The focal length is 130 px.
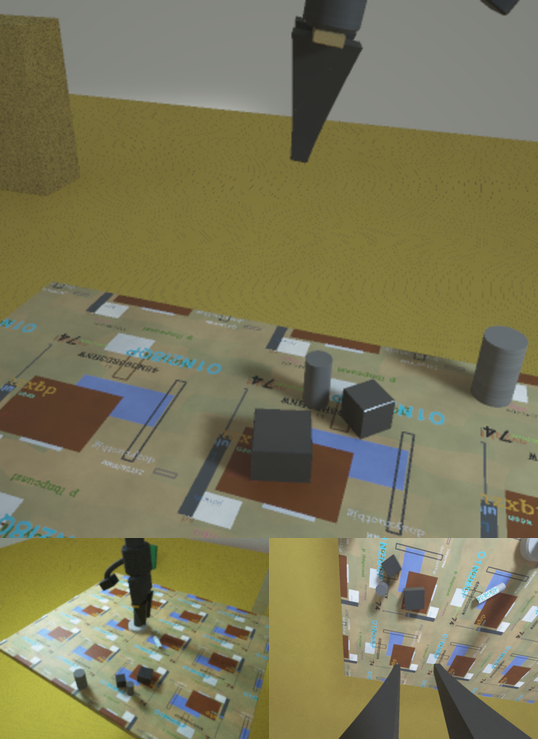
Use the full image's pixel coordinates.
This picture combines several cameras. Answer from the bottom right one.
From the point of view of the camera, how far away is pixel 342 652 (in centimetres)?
162.1

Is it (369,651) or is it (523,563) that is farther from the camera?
(369,651)

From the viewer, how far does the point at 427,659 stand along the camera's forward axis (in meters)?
0.465

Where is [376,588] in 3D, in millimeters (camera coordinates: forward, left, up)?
(291, 59, 112)

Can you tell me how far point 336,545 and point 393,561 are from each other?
107.4 cm

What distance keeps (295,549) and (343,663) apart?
122.7cm

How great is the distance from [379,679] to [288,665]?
189.2cm

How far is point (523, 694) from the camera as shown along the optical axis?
1.856ft

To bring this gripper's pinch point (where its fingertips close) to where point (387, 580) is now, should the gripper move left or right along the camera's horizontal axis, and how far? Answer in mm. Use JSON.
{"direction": "left", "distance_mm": 52}

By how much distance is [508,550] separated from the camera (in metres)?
0.291

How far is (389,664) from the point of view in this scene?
482 millimetres

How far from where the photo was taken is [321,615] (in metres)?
1.355

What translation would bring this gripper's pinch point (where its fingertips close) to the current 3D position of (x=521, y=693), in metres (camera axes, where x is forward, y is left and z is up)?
(0.435, -0.491, -0.205)

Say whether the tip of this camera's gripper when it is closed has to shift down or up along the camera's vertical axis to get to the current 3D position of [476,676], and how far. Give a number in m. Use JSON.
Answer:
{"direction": "down", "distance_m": 0.119}

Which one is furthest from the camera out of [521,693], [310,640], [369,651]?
[310,640]

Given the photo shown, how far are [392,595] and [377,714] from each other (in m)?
0.320

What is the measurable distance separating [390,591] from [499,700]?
2.632 m

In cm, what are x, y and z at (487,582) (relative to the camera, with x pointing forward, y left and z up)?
(32.7, -20.8, 14.0)

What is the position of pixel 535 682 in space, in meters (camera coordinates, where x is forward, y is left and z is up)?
(0.522, -0.521, -0.172)

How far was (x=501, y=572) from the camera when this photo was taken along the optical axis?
314mm

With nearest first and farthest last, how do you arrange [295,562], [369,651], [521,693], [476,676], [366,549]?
[366,549]
[369,651]
[476,676]
[521,693]
[295,562]

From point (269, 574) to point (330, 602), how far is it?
0.524 m

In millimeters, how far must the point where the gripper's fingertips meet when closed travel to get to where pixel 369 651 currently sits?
348

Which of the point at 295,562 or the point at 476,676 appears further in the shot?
the point at 295,562

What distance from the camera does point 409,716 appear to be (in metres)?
2.411

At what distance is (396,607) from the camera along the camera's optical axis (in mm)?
365

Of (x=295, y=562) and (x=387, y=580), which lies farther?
(x=295, y=562)
